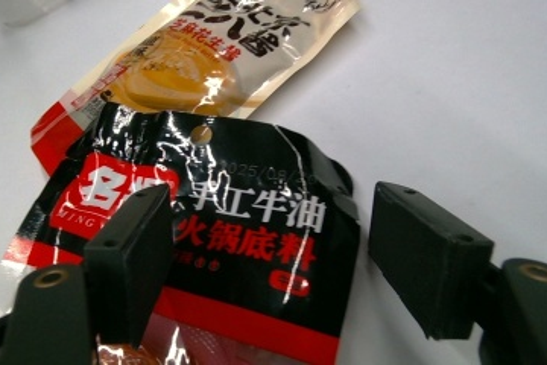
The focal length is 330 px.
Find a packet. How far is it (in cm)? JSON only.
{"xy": [216, 50], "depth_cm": 14.4}
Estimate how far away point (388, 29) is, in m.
0.15
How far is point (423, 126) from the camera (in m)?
0.12
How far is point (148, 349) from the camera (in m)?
0.09
